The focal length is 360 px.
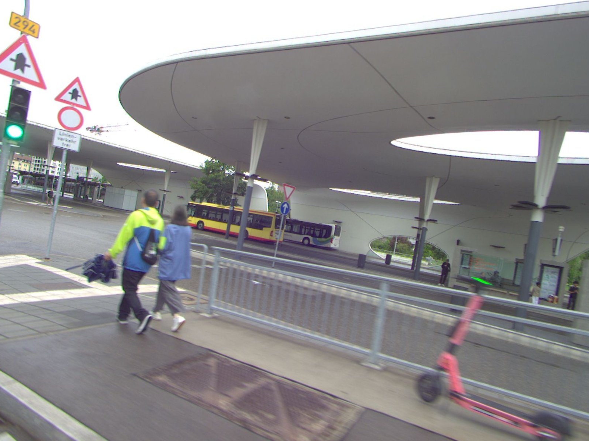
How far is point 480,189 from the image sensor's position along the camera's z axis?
82.3 feet

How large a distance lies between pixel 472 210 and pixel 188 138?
2920 centimetres

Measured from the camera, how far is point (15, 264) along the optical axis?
25.2ft

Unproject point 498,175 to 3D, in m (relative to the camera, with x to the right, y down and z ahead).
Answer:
(11.74, -2.46, 21.61)

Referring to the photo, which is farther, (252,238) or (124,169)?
(124,169)

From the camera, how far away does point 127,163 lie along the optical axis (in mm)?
50008

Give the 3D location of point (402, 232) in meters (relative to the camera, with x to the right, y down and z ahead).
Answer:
(13.02, 1.46, 44.81)

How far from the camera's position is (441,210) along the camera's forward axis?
41.7 meters

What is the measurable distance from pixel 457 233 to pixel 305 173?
20980mm

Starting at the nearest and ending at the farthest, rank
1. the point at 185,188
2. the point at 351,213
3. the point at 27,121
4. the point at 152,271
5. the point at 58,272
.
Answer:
the point at 152,271 → the point at 27,121 → the point at 58,272 → the point at 351,213 → the point at 185,188

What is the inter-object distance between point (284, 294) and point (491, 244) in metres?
36.5

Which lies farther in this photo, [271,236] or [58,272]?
[271,236]

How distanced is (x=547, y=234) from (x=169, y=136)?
37303mm

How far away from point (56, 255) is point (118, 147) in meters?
34.6

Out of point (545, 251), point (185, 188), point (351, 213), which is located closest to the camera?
point (545, 251)

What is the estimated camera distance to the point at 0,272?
6.64 metres

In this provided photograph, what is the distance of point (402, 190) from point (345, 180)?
4781mm

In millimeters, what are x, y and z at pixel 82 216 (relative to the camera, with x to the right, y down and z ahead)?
(-18400, -342, 30578)

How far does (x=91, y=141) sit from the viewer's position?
127 feet

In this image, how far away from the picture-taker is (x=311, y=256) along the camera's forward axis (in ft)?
101

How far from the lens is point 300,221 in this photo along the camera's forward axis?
51.4 metres

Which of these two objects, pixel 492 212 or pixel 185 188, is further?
pixel 185 188

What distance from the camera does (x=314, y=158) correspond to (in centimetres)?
2454
